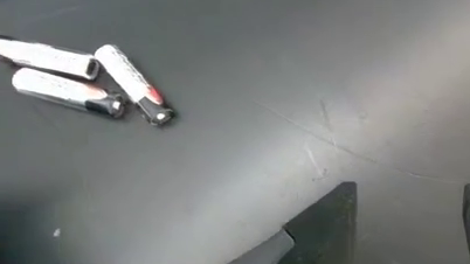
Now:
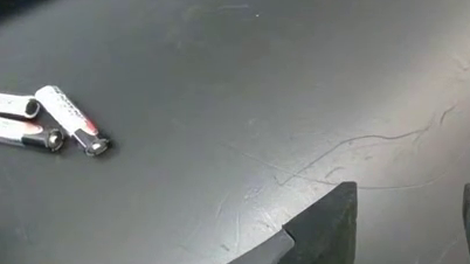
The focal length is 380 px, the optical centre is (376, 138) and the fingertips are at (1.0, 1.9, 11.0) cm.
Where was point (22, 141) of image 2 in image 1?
[86, 106]
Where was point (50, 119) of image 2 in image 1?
[110, 81]
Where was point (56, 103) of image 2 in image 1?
[119, 65]
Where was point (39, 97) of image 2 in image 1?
[99, 57]
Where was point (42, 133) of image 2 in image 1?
[106, 99]
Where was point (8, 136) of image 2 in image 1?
[69, 98]
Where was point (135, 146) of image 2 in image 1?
[195, 115]
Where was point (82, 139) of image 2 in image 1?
[146, 108]
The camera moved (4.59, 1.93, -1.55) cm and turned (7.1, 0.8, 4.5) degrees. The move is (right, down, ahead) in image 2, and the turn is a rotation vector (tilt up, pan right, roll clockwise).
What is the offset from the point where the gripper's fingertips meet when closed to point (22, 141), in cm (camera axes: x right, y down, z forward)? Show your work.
Match in image 1: (86, 106)
Lens distortion: small
Without the rotation = (86, 106) rotated by (-7.1, -0.8, -4.5) degrees = (77, 176)
Parallax in x = 77 − 22 = 55 px
Pixels from centre = 77 − 376 = -299 px
Depth = (focal length × move right − pixels from centre × move ahead) ÷ parallax = (380 × 4.59 − (-299) × (-1.55)) ÷ 55 = (1744.2 − 463.45) ÷ 55 = 1280.75 ÷ 55 = 23.3 cm
Right of the camera ≈ -22.0 cm
Down from the camera ≈ 0.2 cm
Offset = (right, down, depth) − fingertips = (-22.0, 0.2, 23.3) − (1.0, 1.9, 11.0) = (-23.0, -1.7, 12.3) cm
Would the fingertips close on that exact spot? no
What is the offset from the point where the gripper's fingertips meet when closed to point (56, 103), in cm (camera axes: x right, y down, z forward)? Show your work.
Match in image 1: (119, 65)
Lens distortion: small
Without the rotation = (119, 65) rotated by (-7.1, -0.8, -4.5) degrees = (111, 133)
Parallax in x = 111 − 56 = 55 px
Pixels from centre = 111 − 376 = -265 px
Depth = (focal length × move right − pixels from centre × move ahead) ÷ parallax = (380 × 4.59 − (-265) × (-1.55)) ÷ 55 = (1744.2 − 410.75) ÷ 55 = 1333.45 ÷ 55 = 24.2 cm
Right of the camera ≈ -20.7 cm
Down from the camera ≈ -2.3 cm
Offset = (right, down, depth) − fingertips = (-20.7, -2.3, 24.2) − (1.0, 1.9, 11.0) = (-21.7, -4.2, 13.2) cm
Would the fingertips close on that exact spot? no
